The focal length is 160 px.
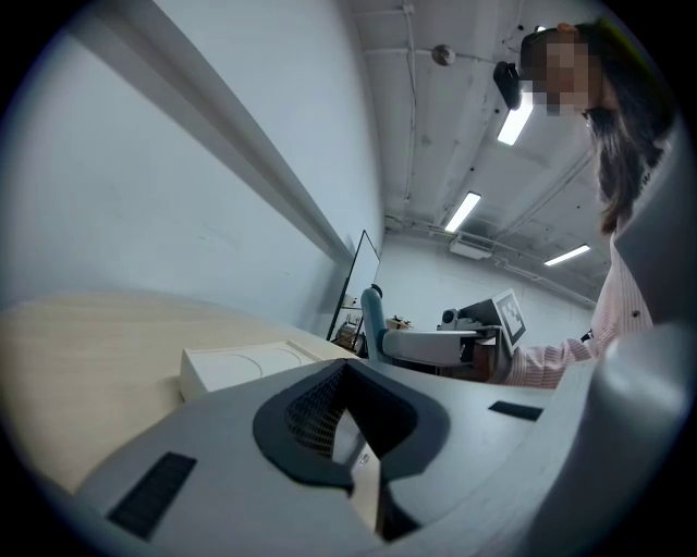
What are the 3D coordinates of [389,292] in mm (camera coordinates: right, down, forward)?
(1057, 434, 3853)

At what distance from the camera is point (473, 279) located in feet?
11.406

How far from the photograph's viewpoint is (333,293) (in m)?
2.226

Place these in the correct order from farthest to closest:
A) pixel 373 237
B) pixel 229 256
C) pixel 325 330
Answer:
pixel 373 237 → pixel 325 330 → pixel 229 256

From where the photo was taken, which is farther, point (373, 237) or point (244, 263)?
point (373, 237)

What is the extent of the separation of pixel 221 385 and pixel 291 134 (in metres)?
0.938

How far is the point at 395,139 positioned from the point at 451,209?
1.763 metres

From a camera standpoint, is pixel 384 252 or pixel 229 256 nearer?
pixel 229 256

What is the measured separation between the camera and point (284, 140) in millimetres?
607

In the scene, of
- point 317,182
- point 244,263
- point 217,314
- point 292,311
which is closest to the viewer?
point 217,314

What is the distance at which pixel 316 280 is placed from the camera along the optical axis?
5.429 feet

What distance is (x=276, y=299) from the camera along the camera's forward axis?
114.1 centimetres

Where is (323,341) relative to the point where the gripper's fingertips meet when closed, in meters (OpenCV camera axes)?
(-0.104, 0.251, 0.601)

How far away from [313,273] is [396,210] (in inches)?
106.09

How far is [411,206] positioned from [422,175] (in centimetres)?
87.2

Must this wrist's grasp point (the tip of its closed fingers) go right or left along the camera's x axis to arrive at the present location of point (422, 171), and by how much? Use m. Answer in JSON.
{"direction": "right", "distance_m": 1.266}

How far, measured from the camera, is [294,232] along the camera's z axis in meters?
1.132

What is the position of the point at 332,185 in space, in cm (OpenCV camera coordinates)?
(-9.3, -66.1, 113.8)

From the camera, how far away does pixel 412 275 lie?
12.579ft

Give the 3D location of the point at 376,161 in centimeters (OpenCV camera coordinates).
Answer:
(43.1, -156.2, 200.4)

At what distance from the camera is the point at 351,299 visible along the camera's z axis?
169.2 centimetres

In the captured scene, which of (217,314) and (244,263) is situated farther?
(244,263)

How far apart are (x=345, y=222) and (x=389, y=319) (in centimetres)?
281.3

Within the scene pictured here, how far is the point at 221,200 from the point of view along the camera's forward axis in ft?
1.904

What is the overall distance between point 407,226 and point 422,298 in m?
1.762

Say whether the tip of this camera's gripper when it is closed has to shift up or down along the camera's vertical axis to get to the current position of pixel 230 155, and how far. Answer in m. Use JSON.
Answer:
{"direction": "up", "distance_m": 0.563}

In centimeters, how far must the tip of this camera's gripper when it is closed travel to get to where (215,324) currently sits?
56.8
